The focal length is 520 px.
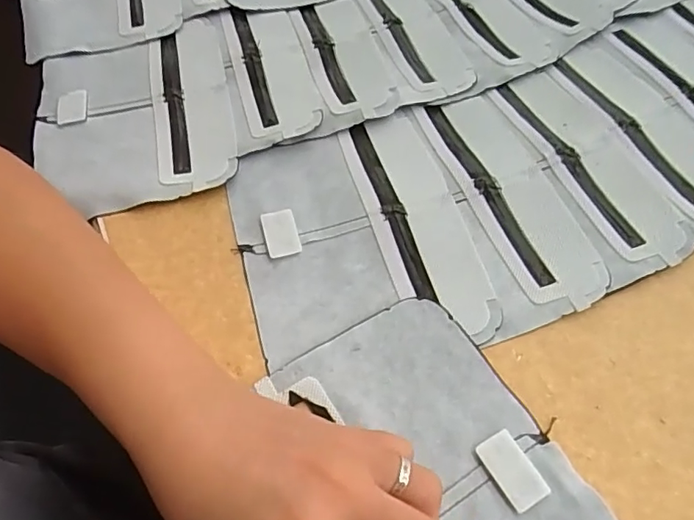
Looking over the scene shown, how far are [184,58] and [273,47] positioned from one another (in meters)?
0.07

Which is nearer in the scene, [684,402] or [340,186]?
[684,402]

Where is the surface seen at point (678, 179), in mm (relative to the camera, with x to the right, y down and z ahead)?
(210, -51, 332)

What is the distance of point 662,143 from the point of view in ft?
1.14

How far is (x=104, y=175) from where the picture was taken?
0.33 meters

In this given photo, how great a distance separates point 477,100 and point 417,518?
0.934 feet

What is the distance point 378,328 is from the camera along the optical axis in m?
0.28

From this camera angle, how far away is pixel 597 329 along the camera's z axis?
28.1 cm

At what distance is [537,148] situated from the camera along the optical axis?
13.37 inches

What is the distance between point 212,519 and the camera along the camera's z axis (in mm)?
187

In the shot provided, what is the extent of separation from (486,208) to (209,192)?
172mm

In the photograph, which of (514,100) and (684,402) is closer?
(684,402)

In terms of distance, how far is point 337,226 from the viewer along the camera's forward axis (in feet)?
1.03

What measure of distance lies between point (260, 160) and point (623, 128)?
24.3 centimetres

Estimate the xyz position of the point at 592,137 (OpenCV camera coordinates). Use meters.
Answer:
(0.163, -0.081, 0.348)

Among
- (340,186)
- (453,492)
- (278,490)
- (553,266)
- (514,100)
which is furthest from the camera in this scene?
(514,100)

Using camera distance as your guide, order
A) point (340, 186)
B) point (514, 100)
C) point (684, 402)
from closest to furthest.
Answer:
point (684, 402), point (340, 186), point (514, 100)

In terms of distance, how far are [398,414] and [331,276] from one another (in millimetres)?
85

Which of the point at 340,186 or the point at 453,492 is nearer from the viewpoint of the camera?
the point at 453,492

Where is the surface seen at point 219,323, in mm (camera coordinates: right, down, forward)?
(-69, 34, 284)

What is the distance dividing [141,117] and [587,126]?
0.30 m

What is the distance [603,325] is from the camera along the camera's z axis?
0.924 feet

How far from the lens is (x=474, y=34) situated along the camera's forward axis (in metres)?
0.41
